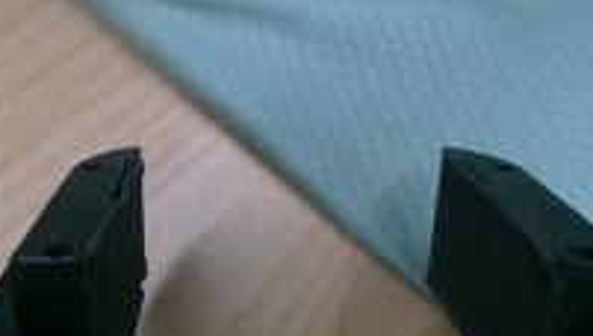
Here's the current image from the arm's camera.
Query: Let me know the depth of the spot at pixel 343,196.
A) 0.067 metres
B) 0.118 metres
Result: B)
Query: Let me know the depth of the spot at pixel 116,334.
A) 0.079 metres
B) 0.037 metres
C) 0.054 metres
D) 0.117 metres
Result: A)
Query: Let me know the depth of the spot at pixel 166,302.
A) 0.112 metres
B) 0.241 metres
Result: A)
